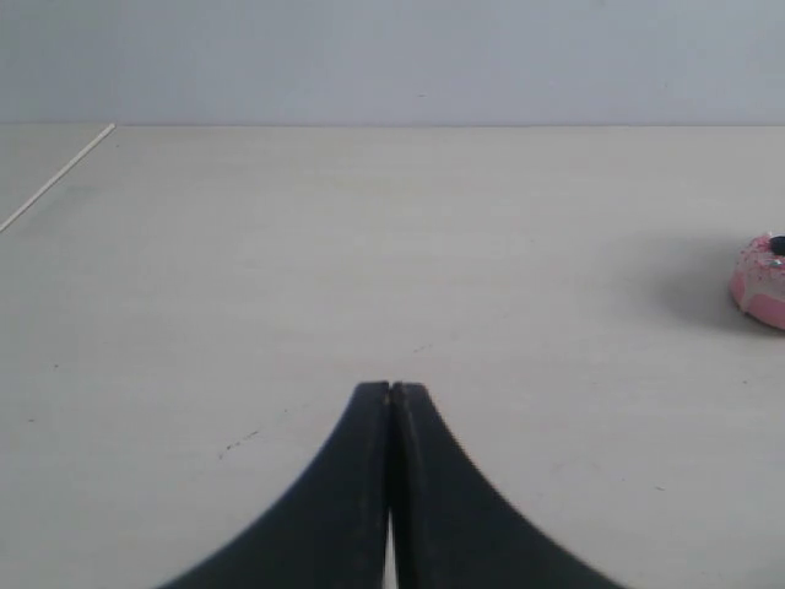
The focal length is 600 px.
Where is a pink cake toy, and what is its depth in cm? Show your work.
Position in the image: (761, 279)
Edges: (756, 238), (756, 319)
Apparent span = 319 − 238 = 81 px
Physical span ≈ 5.0 cm
Depth = focal length × physical span / apparent span = 600 × 5.0 / 81 = 37.0 cm
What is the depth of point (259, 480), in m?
0.30
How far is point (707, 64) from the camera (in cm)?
59.5
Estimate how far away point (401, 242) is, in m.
0.47
